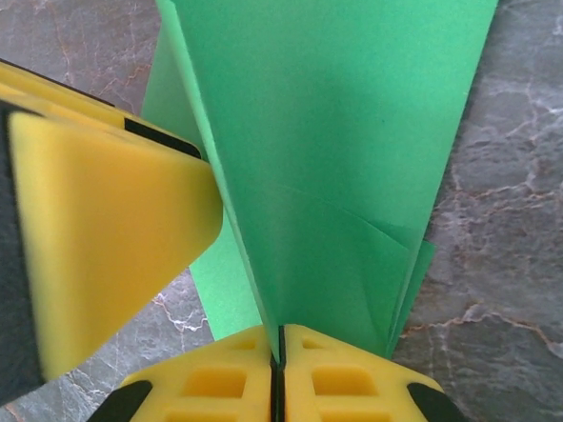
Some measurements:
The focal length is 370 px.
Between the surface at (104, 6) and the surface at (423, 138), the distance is 12.1 centimetres.
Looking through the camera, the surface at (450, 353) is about 7.8 centimetres away.
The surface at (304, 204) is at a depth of 9.4 centimetres.
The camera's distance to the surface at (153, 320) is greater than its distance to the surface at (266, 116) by 2.4 centimetres.
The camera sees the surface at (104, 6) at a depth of 13.0 centimetres.
